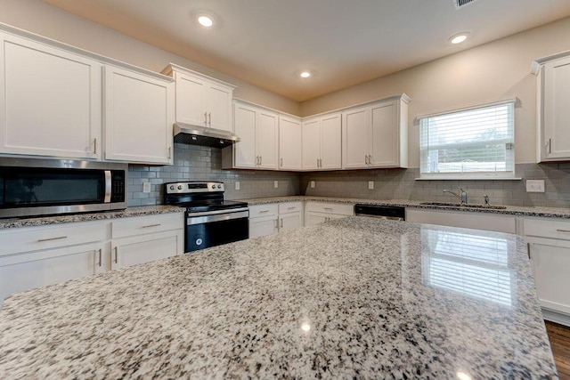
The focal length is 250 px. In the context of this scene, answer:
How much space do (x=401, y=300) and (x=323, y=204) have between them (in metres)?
3.03

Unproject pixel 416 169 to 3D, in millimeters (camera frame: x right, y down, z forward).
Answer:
(1736, -271, 3238)

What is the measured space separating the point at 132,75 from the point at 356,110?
273 centimetres

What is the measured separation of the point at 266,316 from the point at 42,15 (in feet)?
10.5

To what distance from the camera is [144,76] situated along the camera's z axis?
239 cm

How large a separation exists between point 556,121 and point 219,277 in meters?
3.08

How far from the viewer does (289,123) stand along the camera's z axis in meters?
3.99

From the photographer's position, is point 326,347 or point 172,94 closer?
point 326,347

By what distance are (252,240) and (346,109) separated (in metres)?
3.02

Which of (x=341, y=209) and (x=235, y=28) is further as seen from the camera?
(x=341, y=209)

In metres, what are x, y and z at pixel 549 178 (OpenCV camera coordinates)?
(2.60, -0.11, 2.40)

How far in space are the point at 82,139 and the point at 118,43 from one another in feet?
4.01

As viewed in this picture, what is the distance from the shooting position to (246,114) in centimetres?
338

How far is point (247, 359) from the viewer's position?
384 millimetres

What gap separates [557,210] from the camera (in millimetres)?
2166

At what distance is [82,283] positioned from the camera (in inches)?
26.8

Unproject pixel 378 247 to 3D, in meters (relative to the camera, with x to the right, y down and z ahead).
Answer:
(0.38, 0.23, 0.99)

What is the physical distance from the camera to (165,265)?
2.70 feet

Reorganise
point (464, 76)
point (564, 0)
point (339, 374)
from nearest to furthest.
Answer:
point (339, 374), point (564, 0), point (464, 76)

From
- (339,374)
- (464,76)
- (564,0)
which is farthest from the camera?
(464,76)

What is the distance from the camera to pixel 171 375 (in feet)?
1.15

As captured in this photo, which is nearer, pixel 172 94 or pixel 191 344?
pixel 191 344

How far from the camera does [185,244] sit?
240 centimetres
